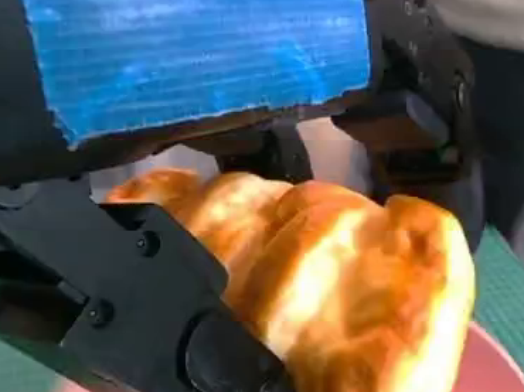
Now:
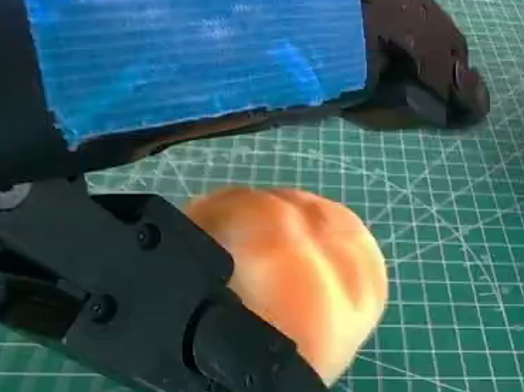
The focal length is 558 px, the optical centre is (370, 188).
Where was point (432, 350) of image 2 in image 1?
out of view
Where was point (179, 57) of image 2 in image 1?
on the gripper
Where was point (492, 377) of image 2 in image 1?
out of view
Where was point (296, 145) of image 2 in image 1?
out of view
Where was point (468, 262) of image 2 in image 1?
out of view
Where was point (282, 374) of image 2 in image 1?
on the gripper
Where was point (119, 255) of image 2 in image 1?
on the gripper
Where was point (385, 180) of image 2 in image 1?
out of view
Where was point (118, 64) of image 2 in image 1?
on the gripper
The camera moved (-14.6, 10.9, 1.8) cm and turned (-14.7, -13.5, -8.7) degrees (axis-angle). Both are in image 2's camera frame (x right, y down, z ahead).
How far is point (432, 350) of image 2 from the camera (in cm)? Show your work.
In image 1: out of view, so can't triangulate
Estimated depth ≈ 19.0 cm
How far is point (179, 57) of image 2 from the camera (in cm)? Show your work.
In image 1: it moves with the camera, so can't triangulate
Estimated depth ≈ 6.2 cm
